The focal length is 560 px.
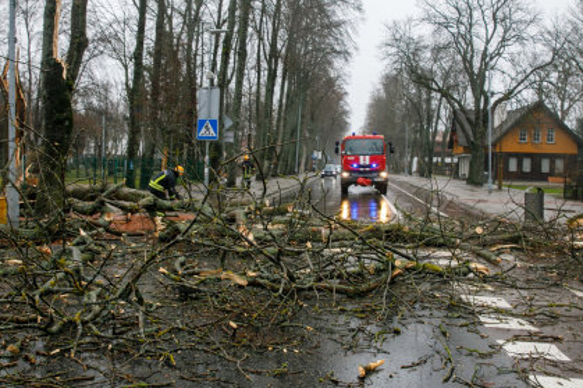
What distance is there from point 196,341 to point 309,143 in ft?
217

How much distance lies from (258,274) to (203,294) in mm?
622

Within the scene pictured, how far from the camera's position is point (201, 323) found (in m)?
5.11

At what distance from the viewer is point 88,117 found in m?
41.7

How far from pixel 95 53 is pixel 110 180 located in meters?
25.1

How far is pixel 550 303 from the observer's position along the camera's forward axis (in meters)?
6.22

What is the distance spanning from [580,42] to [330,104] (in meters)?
31.7

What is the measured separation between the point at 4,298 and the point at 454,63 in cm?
4603

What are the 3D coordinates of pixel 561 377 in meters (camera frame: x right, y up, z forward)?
(1.98, -1.34, 4.22)

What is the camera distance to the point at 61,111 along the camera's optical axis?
35.9ft

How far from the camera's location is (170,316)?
206 inches

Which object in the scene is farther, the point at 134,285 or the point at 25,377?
the point at 134,285

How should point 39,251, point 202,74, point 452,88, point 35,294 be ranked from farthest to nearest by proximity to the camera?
point 452,88, point 202,74, point 39,251, point 35,294

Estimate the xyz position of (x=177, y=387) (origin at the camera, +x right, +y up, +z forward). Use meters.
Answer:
(-0.78, -1.32, 3.86)

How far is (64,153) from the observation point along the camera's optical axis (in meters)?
10.1

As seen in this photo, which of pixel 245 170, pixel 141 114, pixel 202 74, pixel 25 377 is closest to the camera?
pixel 25 377

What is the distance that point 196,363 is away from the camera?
169 inches

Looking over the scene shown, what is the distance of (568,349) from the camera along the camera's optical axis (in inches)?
191

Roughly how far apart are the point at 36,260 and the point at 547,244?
757 cm

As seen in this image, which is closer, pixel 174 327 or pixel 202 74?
pixel 174 327

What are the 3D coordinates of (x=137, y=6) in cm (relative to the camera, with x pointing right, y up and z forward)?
(-681, 827, 2437)

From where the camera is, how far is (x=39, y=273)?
16.6 ft

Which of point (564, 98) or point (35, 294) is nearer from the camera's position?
point (35, 294)
